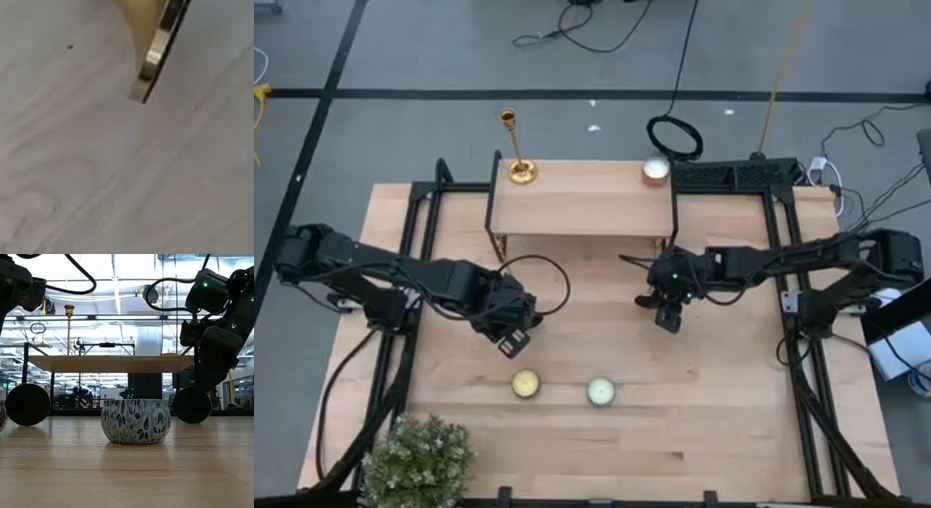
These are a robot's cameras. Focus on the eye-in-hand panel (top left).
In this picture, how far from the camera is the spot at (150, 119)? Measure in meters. Depth: 0.214 meters.
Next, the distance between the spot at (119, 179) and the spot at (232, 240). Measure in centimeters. 5.1 centimeters or so.
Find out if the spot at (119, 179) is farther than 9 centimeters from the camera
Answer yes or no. yes
